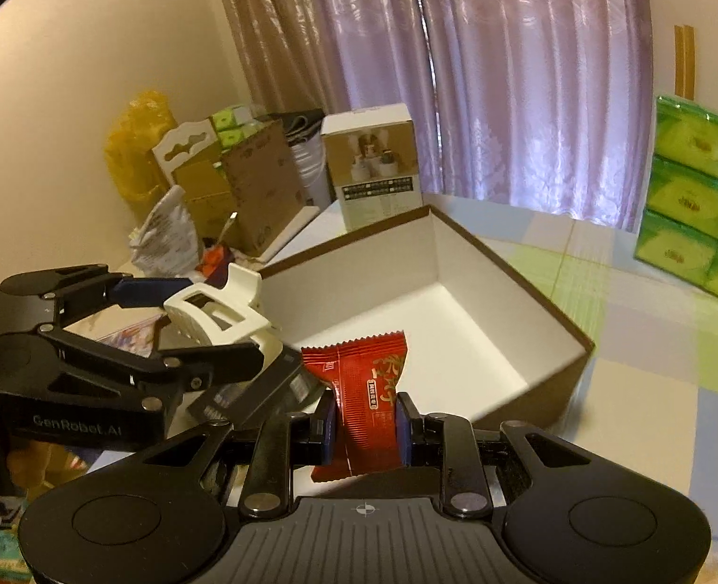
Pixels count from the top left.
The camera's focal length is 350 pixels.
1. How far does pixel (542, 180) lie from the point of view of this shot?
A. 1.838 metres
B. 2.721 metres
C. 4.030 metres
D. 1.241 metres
D
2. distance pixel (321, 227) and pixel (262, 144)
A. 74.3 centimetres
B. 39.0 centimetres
A
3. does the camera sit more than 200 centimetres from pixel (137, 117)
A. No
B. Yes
A
